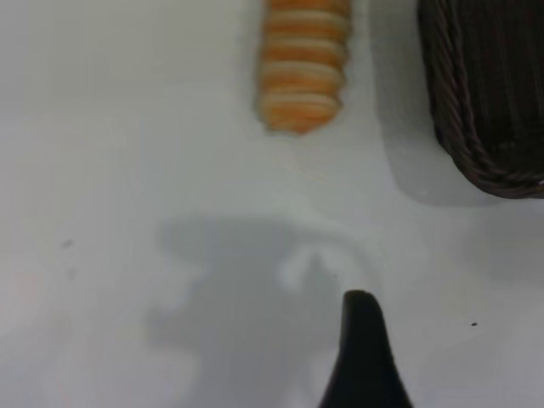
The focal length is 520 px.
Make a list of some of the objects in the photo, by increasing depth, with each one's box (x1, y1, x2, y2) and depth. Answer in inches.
1. orange striped bread: [259, 0, 351, 133], 14.0 in
2. brown wicker basket: [418, 0, 544, 199], 15.5 in

